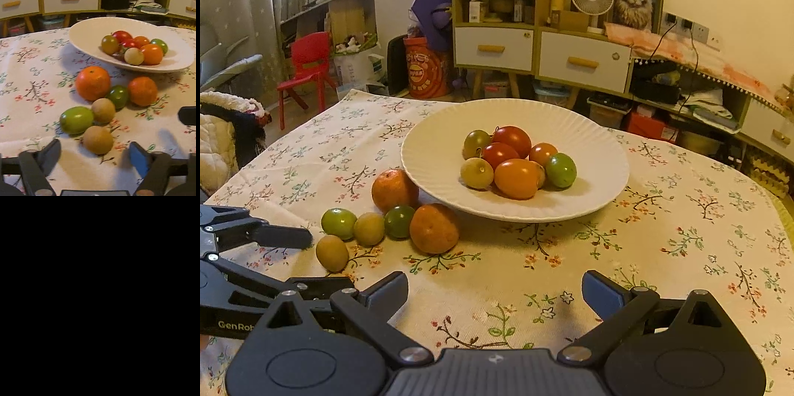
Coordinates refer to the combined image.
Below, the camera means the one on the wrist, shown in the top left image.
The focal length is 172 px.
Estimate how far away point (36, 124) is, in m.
0.18
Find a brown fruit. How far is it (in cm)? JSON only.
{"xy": [98, 140], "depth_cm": 14.9}
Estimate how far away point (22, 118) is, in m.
0.19
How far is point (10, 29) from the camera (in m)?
1.04
